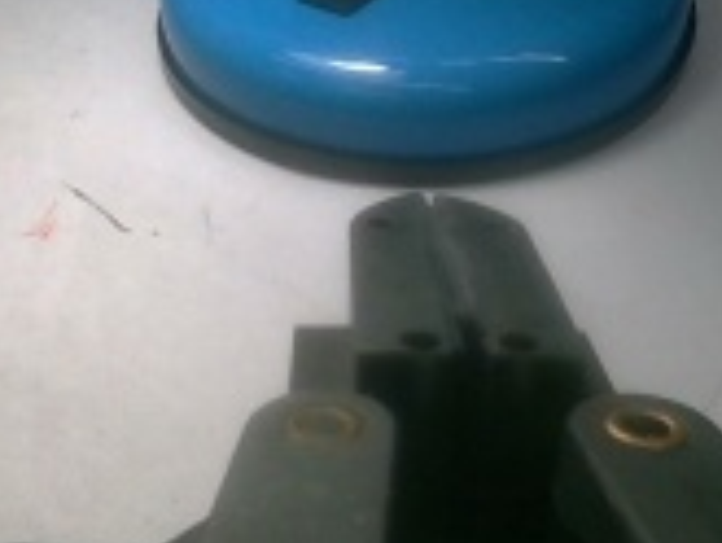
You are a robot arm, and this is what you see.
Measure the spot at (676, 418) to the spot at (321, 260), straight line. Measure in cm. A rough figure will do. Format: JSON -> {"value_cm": 13}
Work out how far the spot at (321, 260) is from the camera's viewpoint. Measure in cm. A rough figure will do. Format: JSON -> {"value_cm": 20}
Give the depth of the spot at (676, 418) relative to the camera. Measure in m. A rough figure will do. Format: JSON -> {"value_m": 0.07}
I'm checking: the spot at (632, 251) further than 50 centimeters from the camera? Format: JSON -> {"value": false}
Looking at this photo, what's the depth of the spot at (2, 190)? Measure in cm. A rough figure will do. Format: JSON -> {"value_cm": 22}
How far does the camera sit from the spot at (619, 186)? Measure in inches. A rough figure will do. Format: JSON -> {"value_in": 8}
